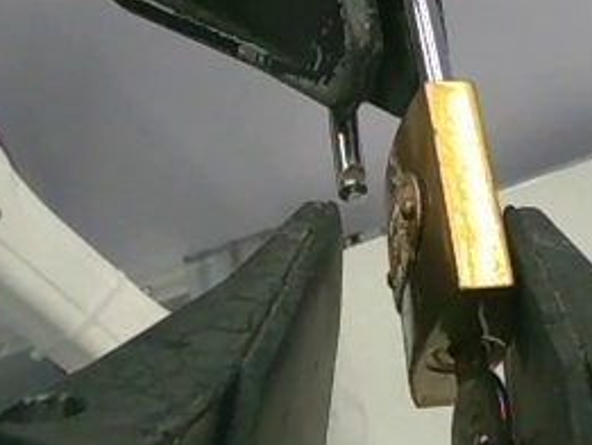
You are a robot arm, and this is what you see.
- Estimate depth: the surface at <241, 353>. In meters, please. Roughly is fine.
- I'd say 0.09 meters.
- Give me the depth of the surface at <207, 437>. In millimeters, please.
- 69 millimeters from the camera.
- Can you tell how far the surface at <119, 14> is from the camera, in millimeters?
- Somewhere near 752 millimeters.
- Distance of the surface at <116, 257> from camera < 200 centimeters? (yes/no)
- yes
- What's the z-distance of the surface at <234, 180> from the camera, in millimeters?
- Close to 866 millimeters.
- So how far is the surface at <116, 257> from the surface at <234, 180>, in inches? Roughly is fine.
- Approximately 5 inches.
